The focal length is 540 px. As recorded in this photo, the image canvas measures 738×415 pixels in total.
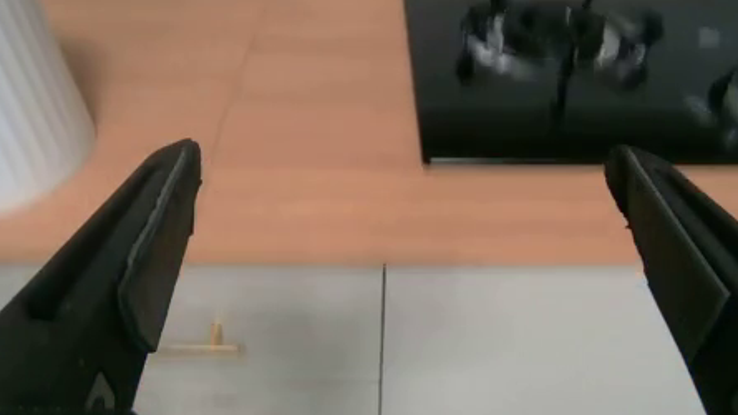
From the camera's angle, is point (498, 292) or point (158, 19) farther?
point (158, 19)

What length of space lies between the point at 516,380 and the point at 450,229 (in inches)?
11.38

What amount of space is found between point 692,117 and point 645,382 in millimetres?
316

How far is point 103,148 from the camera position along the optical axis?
495mm

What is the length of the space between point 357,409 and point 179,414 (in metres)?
0.213

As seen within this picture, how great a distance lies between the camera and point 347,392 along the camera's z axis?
641mm

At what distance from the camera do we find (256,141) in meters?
0.509

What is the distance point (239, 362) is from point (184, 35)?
388 mm

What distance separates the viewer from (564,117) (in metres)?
0.546

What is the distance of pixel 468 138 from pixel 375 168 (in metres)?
0.098

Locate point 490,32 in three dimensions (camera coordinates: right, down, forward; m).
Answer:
(0.148, -0.214, 0.654)

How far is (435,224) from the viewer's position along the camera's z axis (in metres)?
0.443

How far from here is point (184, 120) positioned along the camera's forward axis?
1.737ft

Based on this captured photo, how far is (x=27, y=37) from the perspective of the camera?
397 mm

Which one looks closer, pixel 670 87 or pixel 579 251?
pixel 579 251

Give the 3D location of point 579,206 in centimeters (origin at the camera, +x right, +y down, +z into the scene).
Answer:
(17.7, -0.1, 46.0)

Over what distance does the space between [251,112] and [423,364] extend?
1.050 ft

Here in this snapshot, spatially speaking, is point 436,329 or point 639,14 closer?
point 436,329

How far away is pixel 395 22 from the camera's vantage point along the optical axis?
0.684 meters

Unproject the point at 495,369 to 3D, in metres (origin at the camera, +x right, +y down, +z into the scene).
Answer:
(0.138, 0.177, 0.611)

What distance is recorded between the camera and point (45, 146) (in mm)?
436
